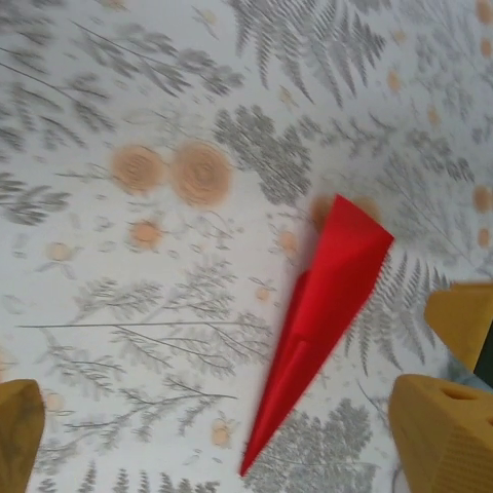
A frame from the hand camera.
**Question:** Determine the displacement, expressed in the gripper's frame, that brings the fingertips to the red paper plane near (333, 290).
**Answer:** 3.4 in to the right, 3.1 in down and 7.0 in forward

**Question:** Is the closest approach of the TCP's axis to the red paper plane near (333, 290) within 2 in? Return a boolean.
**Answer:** false

